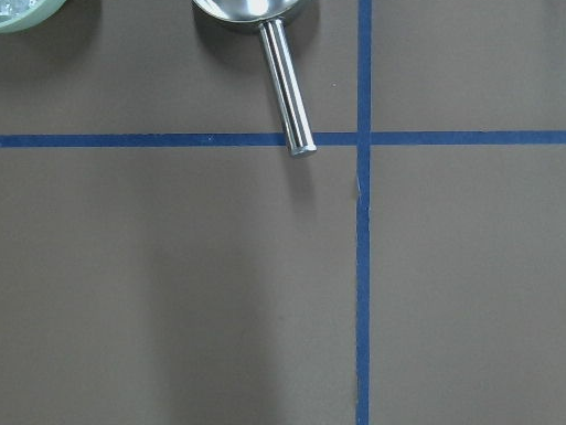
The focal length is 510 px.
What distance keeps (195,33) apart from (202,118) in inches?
2.60

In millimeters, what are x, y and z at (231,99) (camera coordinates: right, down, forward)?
(-40, -87, 391)

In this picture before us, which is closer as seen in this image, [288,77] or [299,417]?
[288,77]

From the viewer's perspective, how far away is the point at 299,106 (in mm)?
336

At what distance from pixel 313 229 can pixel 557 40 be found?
9.05 inches

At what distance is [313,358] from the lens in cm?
39.8

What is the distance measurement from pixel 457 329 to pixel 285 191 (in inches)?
6.58

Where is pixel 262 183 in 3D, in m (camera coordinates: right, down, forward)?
(-0.016, -0.022, 0.393)

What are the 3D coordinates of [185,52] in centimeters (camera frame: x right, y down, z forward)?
(-7.5, -12.4, 39.1)

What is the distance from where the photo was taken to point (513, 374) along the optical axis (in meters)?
0.391

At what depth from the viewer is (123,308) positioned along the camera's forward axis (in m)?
0.404

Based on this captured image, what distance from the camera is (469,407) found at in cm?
39.3

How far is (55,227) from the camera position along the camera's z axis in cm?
40.3

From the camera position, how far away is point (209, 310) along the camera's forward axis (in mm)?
400

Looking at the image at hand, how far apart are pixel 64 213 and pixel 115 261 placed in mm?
55

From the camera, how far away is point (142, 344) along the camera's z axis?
1.326 feet

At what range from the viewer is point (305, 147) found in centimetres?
33.2

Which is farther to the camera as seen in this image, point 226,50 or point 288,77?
point 226,50

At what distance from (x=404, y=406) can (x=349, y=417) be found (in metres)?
0.043

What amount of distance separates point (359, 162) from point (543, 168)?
5.38 inches
